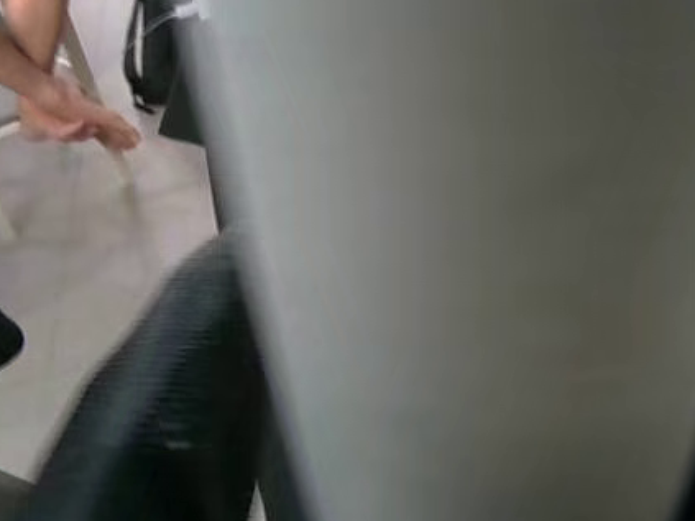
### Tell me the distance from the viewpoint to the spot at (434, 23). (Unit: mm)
Around 50 millimetres.

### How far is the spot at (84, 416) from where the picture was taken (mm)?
Around 62 millimetres.

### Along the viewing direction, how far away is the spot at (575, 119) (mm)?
Around 52 millimetres.

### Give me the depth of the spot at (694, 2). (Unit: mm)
Around 47 millimetres.

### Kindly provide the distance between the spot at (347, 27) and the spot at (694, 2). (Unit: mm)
Around 26 millimetres.

